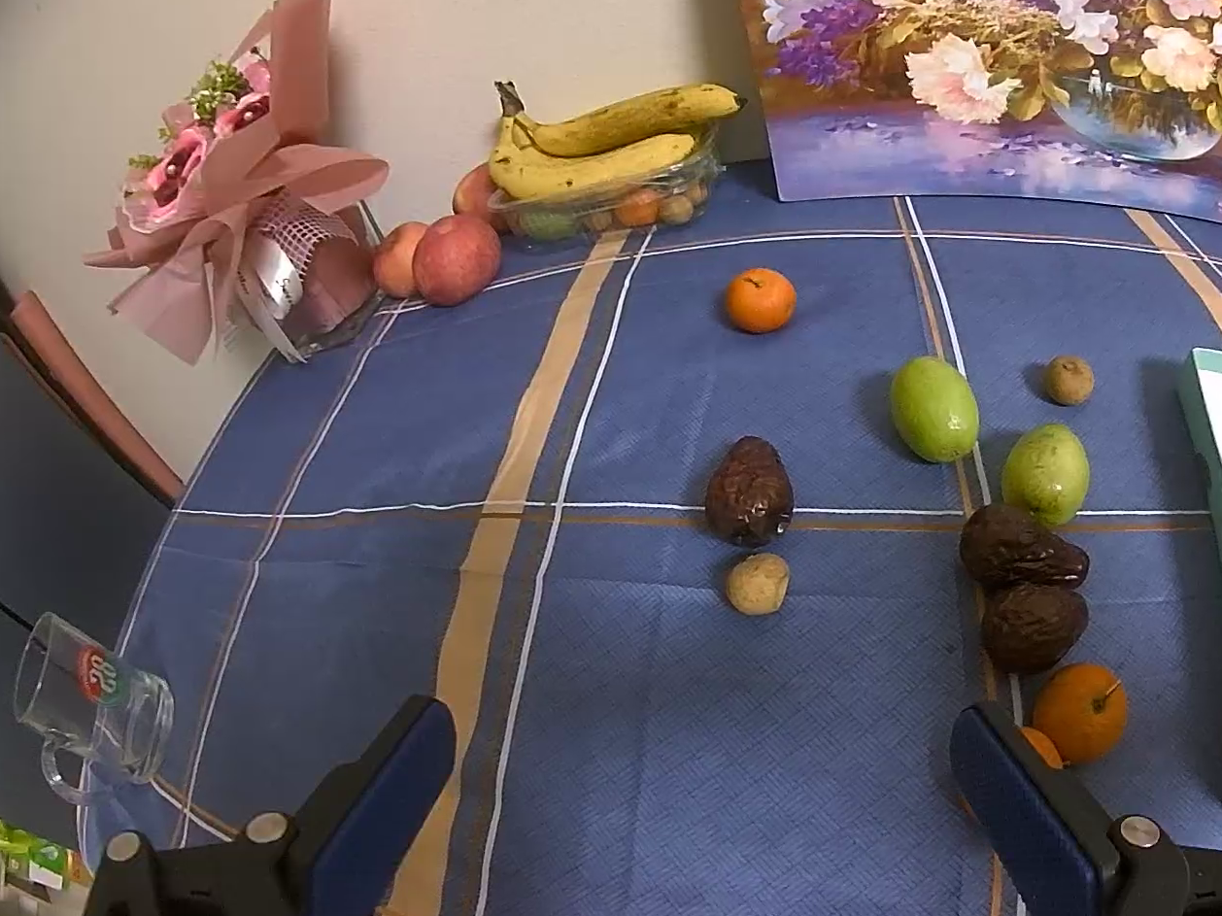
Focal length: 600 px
(1) Which side of the small brown-yellow round fruit at (755, 589), left or right from the camera's view, can a gripper come in from sideways with no risk of bumping the dark avocado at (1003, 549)?
Solution: left
(2) To make space for a caption beside the dark avocado, away from the small brown-yellow round fruit at (755, 589), should the image be padded on the left or right edge?
Solution: right
